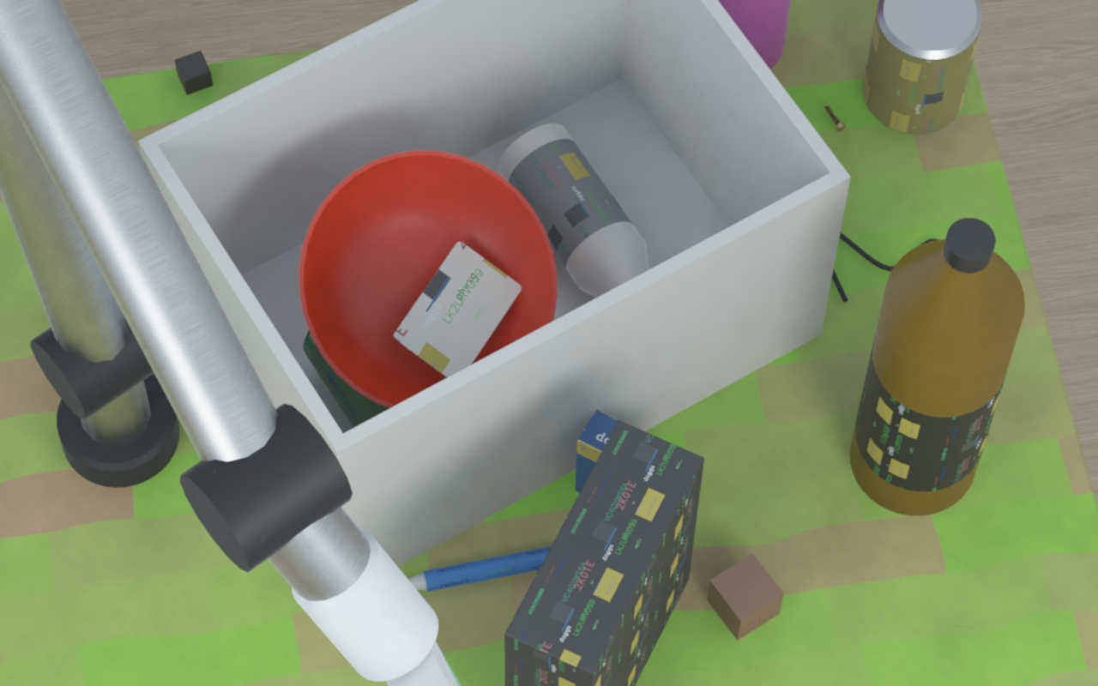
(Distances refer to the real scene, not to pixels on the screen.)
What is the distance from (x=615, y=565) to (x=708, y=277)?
0.22 meters

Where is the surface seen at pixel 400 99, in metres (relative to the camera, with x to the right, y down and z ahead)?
(-0.102, -0.167, 2.187)

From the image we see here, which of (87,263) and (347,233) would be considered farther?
(347,233)

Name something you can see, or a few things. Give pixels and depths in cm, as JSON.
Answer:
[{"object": "bowl", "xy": [400, 255], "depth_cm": 216.1}, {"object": "bolt", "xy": [835, 118], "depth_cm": 232.7}]

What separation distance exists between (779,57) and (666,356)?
1.074ft

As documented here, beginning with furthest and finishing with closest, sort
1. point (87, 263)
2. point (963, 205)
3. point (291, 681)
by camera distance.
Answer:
point (963, 205) > point (291, 681) > point (87, 263)

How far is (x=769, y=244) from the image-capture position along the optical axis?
2073 mm

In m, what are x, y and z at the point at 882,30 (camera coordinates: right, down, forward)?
(0.234, -0.220, 2.243)

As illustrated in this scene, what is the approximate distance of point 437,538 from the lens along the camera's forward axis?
2.16m

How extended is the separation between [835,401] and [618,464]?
289 mm

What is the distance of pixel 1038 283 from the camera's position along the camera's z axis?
3276 mm

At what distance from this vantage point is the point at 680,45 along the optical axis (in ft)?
7.21

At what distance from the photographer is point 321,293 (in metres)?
2.12

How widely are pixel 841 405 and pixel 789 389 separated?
0.125ft

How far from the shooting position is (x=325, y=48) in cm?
209.7

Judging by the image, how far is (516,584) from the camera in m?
2.16

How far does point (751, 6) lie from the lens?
226.2 centimetres

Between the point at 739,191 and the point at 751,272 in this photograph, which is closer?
the point at 751,272
